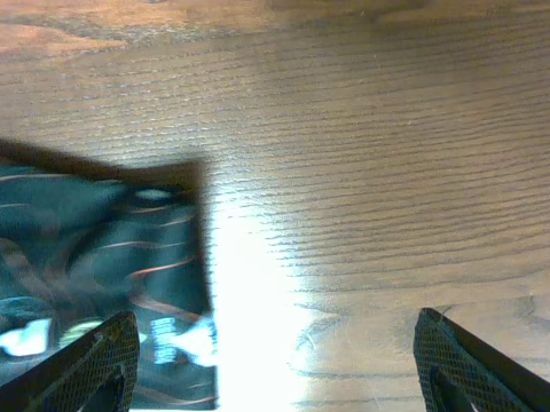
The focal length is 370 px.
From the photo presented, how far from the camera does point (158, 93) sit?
0.21 meters

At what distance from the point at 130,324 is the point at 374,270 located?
182mm

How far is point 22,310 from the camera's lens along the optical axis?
227 mm

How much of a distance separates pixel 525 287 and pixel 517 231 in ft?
0.14

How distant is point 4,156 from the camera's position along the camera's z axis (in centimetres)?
21.2

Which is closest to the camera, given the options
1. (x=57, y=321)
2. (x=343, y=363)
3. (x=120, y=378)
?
(x=120, y=378)

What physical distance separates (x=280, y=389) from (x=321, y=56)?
222 millimetres

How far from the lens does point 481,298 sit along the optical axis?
0.25 m

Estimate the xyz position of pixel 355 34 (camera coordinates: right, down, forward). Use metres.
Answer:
(0.045, -0.095, 0.205)

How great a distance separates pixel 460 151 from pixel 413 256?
0.07 metres

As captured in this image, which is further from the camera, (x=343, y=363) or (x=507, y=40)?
(x=343, y=363)

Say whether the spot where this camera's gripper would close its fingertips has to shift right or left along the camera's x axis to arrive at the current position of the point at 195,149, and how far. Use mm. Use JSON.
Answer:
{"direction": "left", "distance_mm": 46}

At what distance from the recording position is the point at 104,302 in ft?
0.75

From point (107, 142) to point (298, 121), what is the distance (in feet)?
0.36

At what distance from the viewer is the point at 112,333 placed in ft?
0.27

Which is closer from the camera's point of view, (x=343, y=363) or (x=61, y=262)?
(x=61, y=262)

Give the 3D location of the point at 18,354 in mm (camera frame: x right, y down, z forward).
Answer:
(-162, 94, 232)

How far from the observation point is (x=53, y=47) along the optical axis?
0.652ft

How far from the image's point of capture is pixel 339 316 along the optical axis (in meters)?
0.25

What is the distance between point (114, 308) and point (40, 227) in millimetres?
65

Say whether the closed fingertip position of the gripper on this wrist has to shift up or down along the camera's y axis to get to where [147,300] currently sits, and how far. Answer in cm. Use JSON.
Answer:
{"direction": "down", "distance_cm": 2.4}

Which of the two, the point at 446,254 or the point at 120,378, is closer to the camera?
the point at 120,378

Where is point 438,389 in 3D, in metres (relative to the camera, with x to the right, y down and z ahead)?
(0.036, 0.041, 0.082)

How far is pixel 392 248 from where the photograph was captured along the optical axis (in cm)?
23.9

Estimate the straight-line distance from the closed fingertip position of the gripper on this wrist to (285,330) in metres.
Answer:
0.16

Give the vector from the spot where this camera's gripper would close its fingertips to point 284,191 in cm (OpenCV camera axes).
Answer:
(0.6, -4.3, 13.1)

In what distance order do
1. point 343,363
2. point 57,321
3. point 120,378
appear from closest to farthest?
point 120,378
point 57,321
point 343,363
